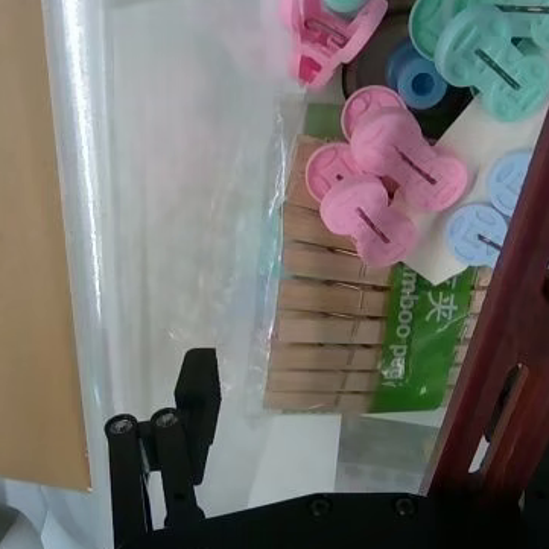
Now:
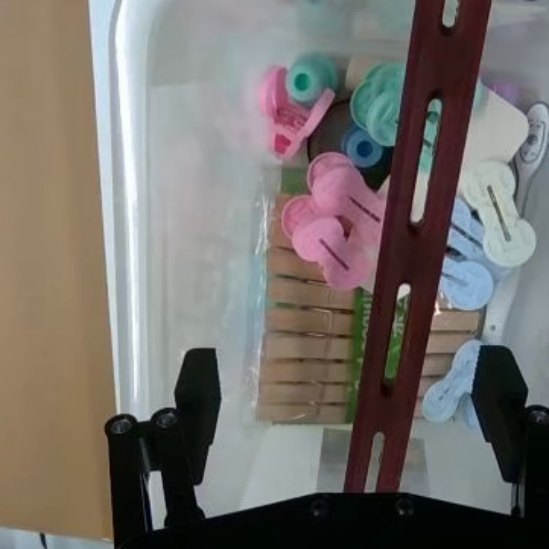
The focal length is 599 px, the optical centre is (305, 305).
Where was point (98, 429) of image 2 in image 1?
[77, 382]
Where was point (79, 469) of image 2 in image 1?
[59, 421]
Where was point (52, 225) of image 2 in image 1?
[9, 152]
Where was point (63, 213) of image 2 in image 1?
[21, 138]
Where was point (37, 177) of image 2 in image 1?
out of view
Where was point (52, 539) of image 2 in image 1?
hidden
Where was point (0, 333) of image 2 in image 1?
out of view
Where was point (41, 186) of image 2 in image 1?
out of view
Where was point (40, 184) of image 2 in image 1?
out of view
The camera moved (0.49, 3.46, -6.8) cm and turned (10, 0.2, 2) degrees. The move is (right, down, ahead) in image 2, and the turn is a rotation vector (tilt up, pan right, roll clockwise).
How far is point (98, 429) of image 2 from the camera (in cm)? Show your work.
In image 1: (77, 382)
Lens distortion: small
Without the rotation = (77, 382) rotated by (-10, -0.2, -2) degrees = (70, 500)
Disparity in y = 500 − 429 = 71 px
Pixels from centre = 500 − 305 = 195 px
Depth = (focal length × move down − pixels from centre × move ahead) / disparity = (599 × 3.46 − 195 × (-6.8)) / 71 = (2072.54 − (-1326)) / 71 = 3398.54 / 71 = 47.9 cm
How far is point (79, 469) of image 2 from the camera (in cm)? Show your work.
In image 1: (59, 421)
Lens distortion: small
Without the rotation = (59, 421) rotated by (-10, -0.2, -2) degrees = (50, 544)
Disparity in y = 544 − 469 = 75 px
Pixels from centre = 544 − 305 = 239 px
Depth = (focal length × move down − pixels from centre × move ahead) / disparity = (599 × 3.46 − 239 × (-6.8)) / 75 = (2072.54 − (-1625.2)) / 75 = 3697.74 / 75 = 49.3 cm
